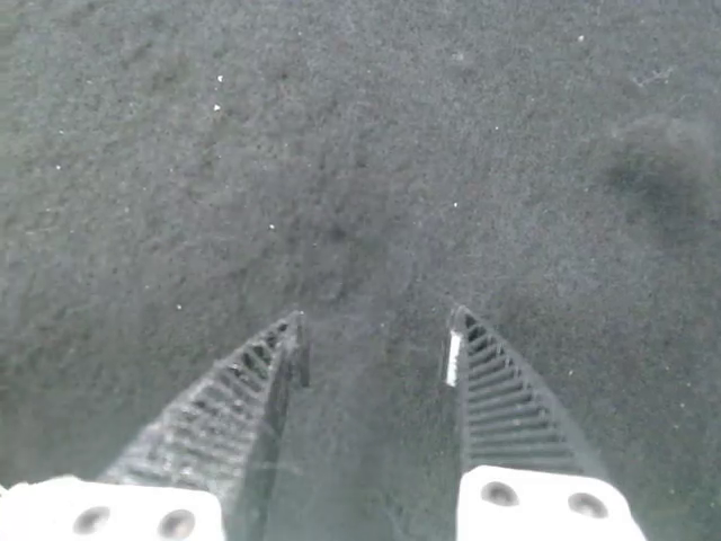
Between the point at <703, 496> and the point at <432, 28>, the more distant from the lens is the point at <432, 28>.
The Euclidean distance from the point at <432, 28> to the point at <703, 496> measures 16.0 centimetres.
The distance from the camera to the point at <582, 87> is 16.1 centimetres.
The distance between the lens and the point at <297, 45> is 17.0 centimetres.
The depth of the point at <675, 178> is 15.4 centimetres.
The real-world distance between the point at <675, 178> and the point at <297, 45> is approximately 12.5 centimetres.
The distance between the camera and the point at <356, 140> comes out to 16.3 centimetres.
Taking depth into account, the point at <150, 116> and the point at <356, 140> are 6.9 centimetres apart.
